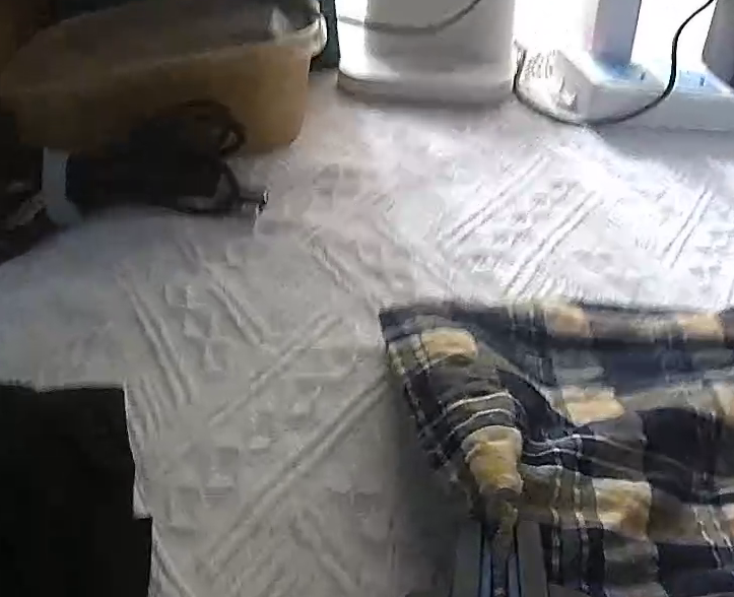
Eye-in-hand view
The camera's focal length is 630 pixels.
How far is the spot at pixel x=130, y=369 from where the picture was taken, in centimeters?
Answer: 20.1 cm
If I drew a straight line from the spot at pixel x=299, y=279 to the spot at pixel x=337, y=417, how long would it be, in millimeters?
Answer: 64 mm
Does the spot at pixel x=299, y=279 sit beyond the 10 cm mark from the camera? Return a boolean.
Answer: true
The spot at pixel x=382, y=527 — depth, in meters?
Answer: 0.159 m
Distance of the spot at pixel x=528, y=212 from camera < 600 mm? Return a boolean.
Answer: true
